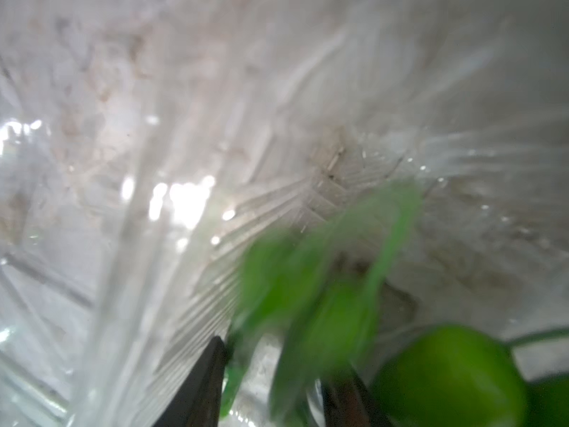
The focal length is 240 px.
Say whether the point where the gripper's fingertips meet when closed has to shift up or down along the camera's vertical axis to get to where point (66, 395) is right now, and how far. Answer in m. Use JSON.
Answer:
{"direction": "down", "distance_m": 0.062}

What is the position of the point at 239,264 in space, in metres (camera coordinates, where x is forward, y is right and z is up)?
(0.097, -0.018, -0.019)

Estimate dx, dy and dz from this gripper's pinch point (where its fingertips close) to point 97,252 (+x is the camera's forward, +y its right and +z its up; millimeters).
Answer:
(14, -85, 33)

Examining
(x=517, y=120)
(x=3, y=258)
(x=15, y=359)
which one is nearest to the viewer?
(x=517, y=120)

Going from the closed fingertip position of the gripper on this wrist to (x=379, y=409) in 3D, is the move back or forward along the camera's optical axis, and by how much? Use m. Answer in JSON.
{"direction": "back", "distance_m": 0.032}

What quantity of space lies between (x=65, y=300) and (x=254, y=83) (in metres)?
0.15

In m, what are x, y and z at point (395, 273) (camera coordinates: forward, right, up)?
(0.085, 0.038, -0.019)

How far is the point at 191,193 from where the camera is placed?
0.299ft

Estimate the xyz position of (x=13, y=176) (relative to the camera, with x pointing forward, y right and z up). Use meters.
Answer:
(0.106, -0.128, 0.016)

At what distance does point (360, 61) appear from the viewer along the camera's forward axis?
0.227 feet

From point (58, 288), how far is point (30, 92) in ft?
0.30

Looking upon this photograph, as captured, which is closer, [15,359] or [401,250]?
[401,250]

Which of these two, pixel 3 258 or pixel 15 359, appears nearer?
pixel 3 258

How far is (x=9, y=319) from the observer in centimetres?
14.0

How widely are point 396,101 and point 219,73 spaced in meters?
0.06

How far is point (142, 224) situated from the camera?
10.0 centimetres

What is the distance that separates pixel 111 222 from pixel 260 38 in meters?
0.09

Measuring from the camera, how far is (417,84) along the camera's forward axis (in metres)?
0.07

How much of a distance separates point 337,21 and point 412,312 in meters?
0.09

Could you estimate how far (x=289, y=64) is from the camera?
0.07 metres

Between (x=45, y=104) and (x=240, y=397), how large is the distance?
0.15 meters

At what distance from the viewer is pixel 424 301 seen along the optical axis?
8.7 centimetres

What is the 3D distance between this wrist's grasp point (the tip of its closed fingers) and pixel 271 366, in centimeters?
2.0

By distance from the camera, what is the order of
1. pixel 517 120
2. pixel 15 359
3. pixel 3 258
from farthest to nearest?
1. pixel 15 359
2. pixel 3 258
3. pixel 517 120

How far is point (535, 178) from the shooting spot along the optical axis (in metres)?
0.07

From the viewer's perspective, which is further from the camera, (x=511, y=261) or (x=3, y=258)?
(x=3, y=258)

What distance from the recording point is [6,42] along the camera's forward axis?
8.7cm
